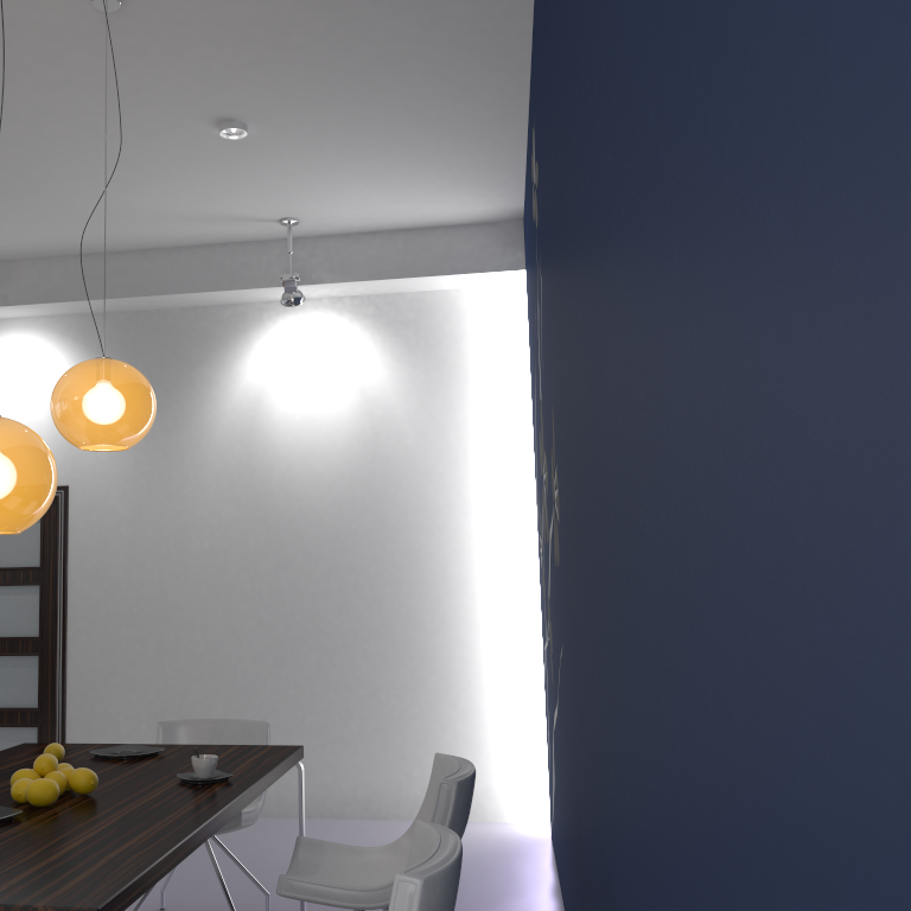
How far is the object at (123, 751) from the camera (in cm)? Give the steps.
Endpoints: (91, 751), (163, 751)
True span ≈ 26.2 cm
Span in pixels = 163 - 91 = 72 px
Focal length ≈ 1050 px
Distance = focal length * true span / span in pixels = 1050 * 26.2 / 72 = 382.1 cm
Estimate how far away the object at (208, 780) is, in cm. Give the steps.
Endpoints: (178, 778), (231, 776)
True span ≈ 16.3 cm
Span in pixels = sqrt((231 - 178)^2 + (778 - 776)^2) = 53 px
Distance = focal length * true span / span in pixels = 1050 * 16.3 / 53 = 322.9 cm
